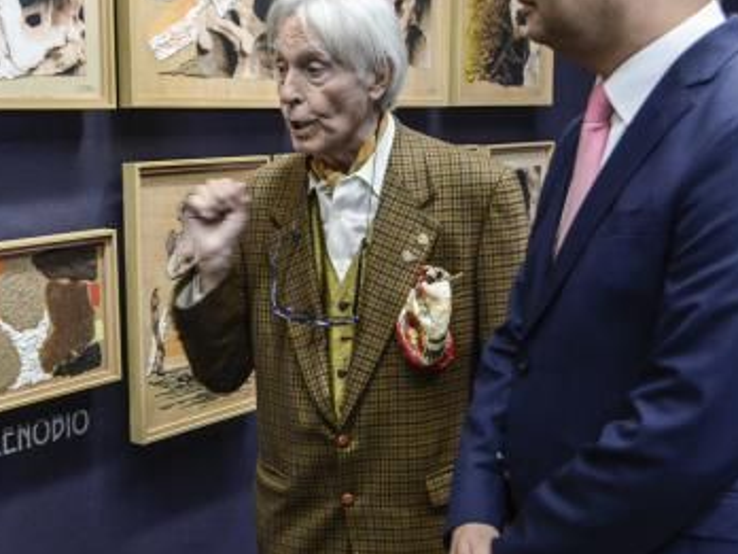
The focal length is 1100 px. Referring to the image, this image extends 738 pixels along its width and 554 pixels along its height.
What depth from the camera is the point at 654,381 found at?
1318 millimetres

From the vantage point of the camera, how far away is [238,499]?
2.60m

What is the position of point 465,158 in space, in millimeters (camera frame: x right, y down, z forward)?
(161, -204, 1923)

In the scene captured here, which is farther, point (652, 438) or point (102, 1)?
point (102, 1)

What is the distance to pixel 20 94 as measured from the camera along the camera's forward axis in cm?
191

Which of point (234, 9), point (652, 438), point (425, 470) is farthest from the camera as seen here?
point (234, 9)

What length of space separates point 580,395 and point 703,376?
214 mm

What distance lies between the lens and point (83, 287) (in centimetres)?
209

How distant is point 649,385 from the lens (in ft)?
4.29

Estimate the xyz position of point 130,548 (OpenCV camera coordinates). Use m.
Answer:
(-0.51, 0.58, 2.30)

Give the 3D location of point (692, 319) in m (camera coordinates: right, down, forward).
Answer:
(0.35, 0.05, 1.27)

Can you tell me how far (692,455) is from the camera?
1.28 m

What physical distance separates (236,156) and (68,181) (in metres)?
0.50

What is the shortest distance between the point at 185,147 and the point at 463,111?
1.19m

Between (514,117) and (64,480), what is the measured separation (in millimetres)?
2026

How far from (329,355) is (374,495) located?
243 millimetres

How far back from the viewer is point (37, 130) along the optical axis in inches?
78.5

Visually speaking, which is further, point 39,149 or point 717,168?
point 39,149

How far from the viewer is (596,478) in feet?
4.35

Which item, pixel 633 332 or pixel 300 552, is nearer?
pixel 633 332

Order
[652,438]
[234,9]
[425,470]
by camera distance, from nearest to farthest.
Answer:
[652,438] → [425,470] → [234,9]

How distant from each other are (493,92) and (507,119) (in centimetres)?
25

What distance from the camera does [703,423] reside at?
127 cm
